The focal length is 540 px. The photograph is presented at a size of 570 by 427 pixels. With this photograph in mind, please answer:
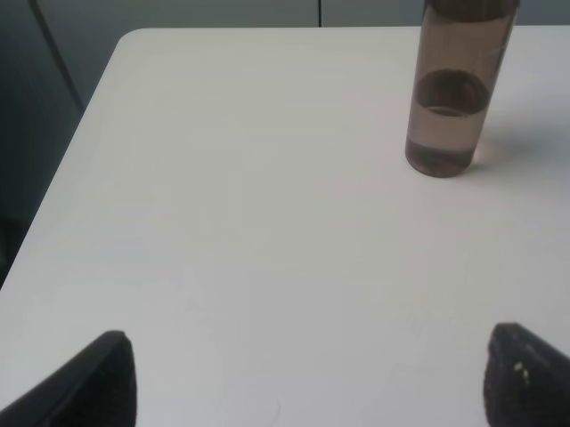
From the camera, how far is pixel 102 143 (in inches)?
19.03

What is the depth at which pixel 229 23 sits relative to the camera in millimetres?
797

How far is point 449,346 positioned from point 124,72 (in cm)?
40.6

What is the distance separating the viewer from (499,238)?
0.399 m

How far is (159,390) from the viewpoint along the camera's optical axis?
1.101ft

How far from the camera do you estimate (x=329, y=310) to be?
0.367 meters

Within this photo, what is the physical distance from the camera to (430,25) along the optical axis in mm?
361

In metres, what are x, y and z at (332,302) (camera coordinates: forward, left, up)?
(0.370, -0.033, -0.063)

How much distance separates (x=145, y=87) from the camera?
535mm

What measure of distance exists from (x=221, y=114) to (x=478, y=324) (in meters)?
0.288

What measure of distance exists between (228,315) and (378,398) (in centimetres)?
11.0

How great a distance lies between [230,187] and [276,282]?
0.330ft

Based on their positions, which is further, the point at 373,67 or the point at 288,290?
the point at 373,67

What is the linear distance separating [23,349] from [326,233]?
0.221 m

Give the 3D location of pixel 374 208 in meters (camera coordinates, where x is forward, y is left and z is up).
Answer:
(0.422, -0.071, 0.001)

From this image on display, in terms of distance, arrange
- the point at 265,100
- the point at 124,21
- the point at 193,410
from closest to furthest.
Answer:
the point at 193,410, the point at 265,100, the point at 124,21

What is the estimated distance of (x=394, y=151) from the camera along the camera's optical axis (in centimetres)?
46.2

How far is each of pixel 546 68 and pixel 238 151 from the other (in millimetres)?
308

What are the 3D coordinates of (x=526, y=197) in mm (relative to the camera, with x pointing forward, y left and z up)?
(423, -188, 10)

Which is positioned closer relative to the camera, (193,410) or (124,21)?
(193,410)

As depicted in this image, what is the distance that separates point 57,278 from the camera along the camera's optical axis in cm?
39.2

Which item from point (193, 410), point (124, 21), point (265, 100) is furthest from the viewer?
point (124, 21)

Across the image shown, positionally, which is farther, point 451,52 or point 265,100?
point 265,100
